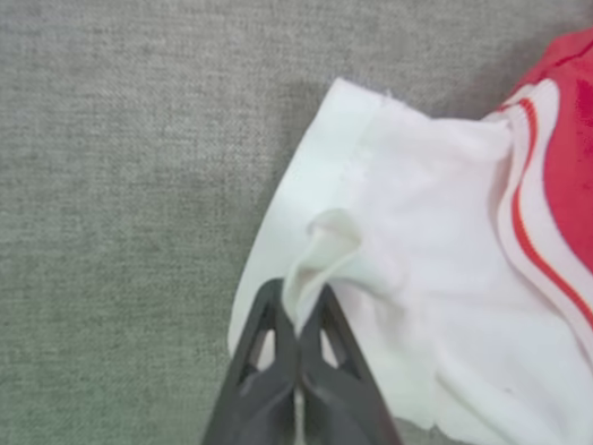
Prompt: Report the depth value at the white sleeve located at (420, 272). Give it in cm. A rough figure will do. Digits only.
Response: 12

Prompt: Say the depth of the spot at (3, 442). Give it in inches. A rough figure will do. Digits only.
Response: 5

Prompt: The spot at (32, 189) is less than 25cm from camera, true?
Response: yes

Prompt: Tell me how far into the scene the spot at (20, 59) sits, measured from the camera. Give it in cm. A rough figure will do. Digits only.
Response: 12

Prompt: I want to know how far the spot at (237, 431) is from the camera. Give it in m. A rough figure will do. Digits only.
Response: 0.07

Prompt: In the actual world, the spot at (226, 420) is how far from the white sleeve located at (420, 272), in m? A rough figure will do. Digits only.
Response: 0.07

